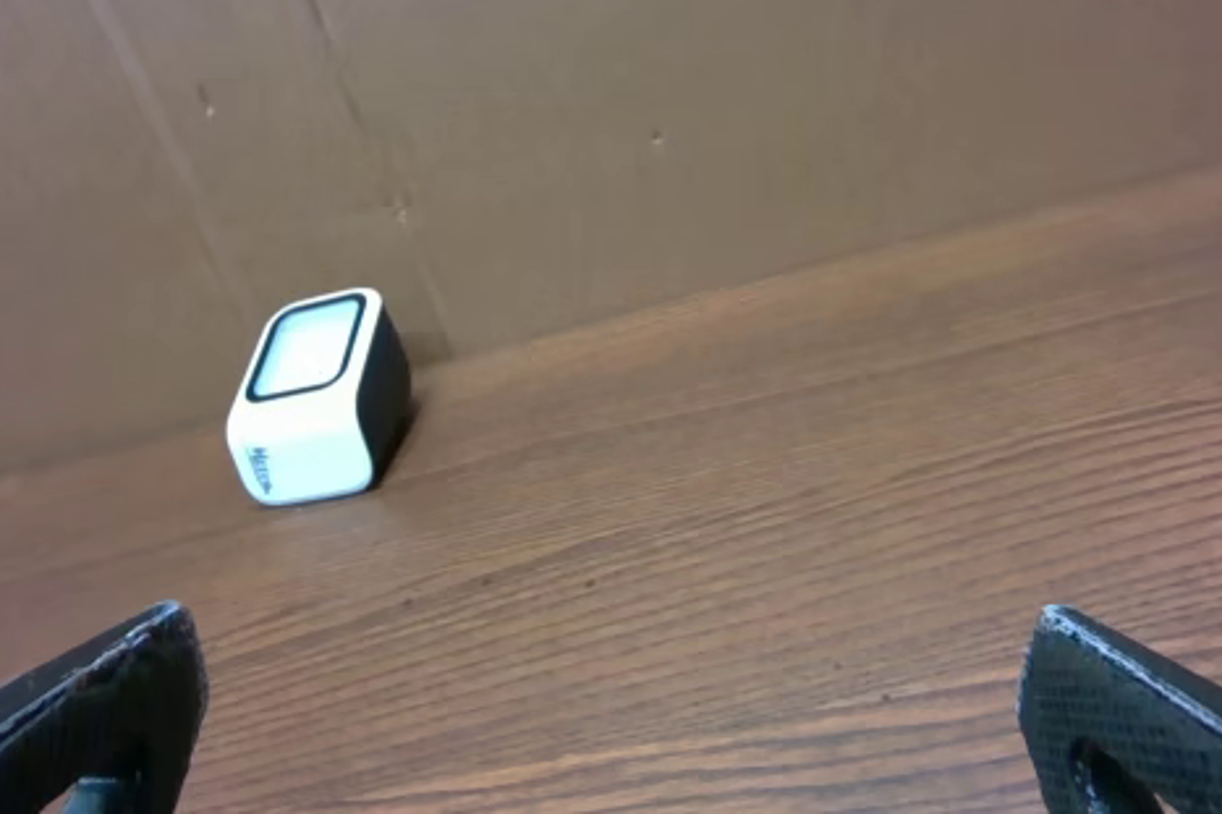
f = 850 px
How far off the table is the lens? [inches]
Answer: 10.0 inches
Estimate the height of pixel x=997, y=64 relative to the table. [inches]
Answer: 4.1 inches
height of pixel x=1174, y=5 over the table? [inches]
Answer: 4.3 inches
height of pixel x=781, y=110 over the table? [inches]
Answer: 4.5 inches
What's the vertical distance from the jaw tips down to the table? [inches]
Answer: 7.3 inches
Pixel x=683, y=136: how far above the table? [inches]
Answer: 4.5 inches
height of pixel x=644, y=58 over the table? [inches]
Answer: 6.8 inches
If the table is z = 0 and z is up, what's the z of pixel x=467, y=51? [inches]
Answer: 8.3 inches
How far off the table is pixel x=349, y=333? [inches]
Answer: 3.1 inches
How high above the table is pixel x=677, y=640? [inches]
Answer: 0.0 inches
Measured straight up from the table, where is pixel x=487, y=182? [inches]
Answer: 4.8 inches
